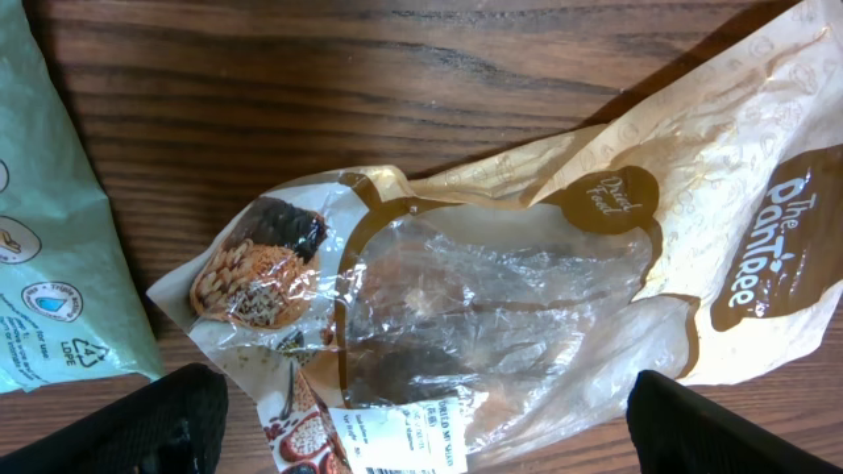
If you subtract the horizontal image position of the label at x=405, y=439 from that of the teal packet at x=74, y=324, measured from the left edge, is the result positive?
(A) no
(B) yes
A
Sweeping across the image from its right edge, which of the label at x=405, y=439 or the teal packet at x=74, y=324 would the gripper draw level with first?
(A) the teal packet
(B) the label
B
